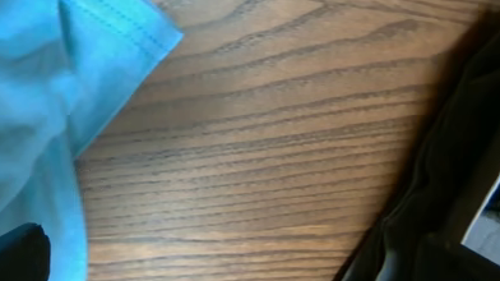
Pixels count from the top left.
**Which horizontal and vertical shift centers the end effector on the light-blue garment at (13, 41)?
a) left 7.4cm, then down 2.9cm
b) right 7.4cm, then down 2.9cm
c) left 7.4cm, then up 2.9cm
d) right 7.4cm, then up 2.9cm**
c

**Along the approach vector, what's the offset from the TCP to the light-blue garment?
a) 9.0cm
b) 6.2cm**
b

